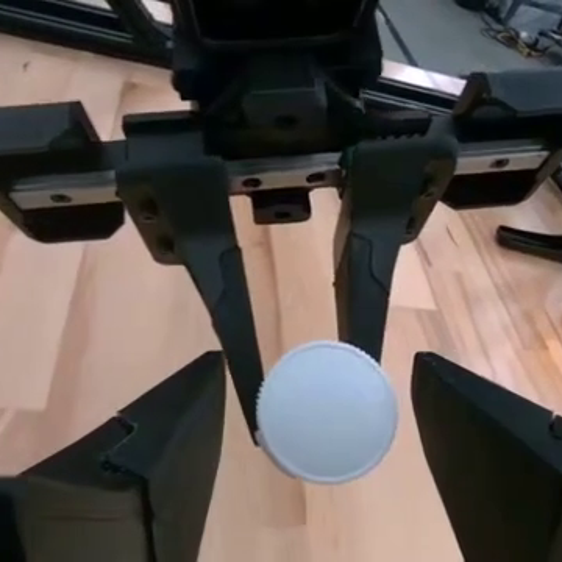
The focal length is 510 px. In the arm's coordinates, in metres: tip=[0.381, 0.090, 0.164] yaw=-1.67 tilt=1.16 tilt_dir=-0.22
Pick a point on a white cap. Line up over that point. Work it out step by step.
White cap: at (325, 409)
Spot straight below the gripper: (329, 370)
Gap right in the picture ≈ -0.004 m
Gap up in the picture ≈ -0.013 m
Picture right, in the arm's axes = (cos(yaw), sin(yaw)) = (cos(-1.67), sin(-1.67)) = (-0.099, -0.995)
Picture up, in the arm's axes = (-sin(yaw), cos(yaw)) = (0.995, -0.099)
Move = gap right · picture right + gap up · picture up = -0.004 · (-0.099, -0.995) + (-0.013) · (0.995, -0.099) = (-0.013, 0.005) m
Target = tip + move = (0.381, 0.090) + (-0.013, 0.005) = (0.368, 0.095) m
Length of the move = √((-0.013)² + 0.005²) = 0.014 m
Already lined up (within 0.02 m)? 0.014 < 0.02, so yes
